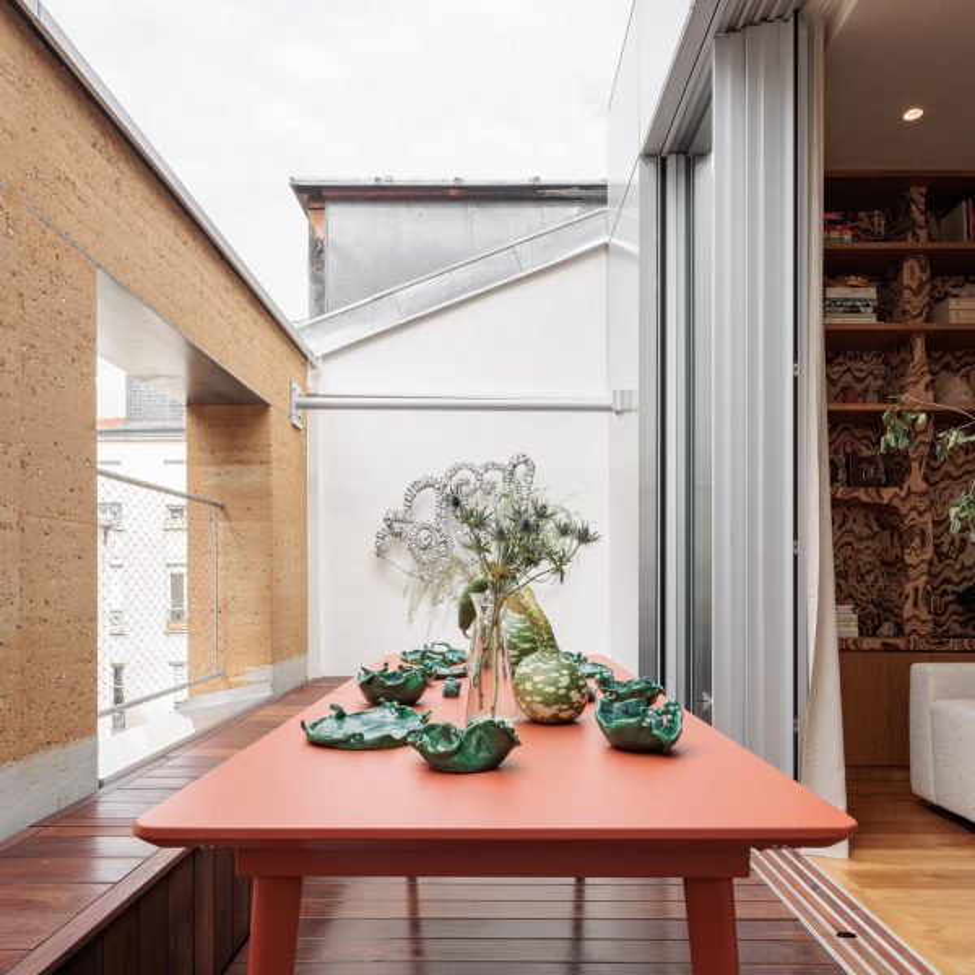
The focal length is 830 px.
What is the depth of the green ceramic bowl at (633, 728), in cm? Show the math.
Edge pixels: (595, 719), (682, 722)
True size ≈ 12.3 cm
Apparent size = √((682 − 595)² + (722 − 719)²) = 87 px
Distance from the camera = focal length × true size / apparent size = 830 × 12.3 / 87 = 117.3 cm
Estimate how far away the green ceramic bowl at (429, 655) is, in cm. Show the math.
Edge pixels: (400, 656), (466, 653)
True size ≈ 16.3 cm
Apparent size = √((466 − 400)² + (656 − 653)²) = 66 px
Distance from the camera = focal length × true size / apparent size = 830 × 16.3 / 66 = 205.0 cm
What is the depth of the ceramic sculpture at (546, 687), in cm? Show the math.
Edge pixels: (513, 688), (588, 688)
True size ≈ 12.6 cm
Apparent size = 588 − 513 = 75 px
Distance from the camera = focal length × true size / apparent size = 830 × 12.6 / 75 = 139.4 cm
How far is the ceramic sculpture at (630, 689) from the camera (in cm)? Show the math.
Edge pixels: (596, 683), (663, 692)
True size ≈ 12.4 cm
Apparent size = √((663 − 596)² + (692 − 683)²) = 68 px
Distance from the camera = focal length × true size / apparent size = 830 × 12.4 / 68 = 151.4 cm
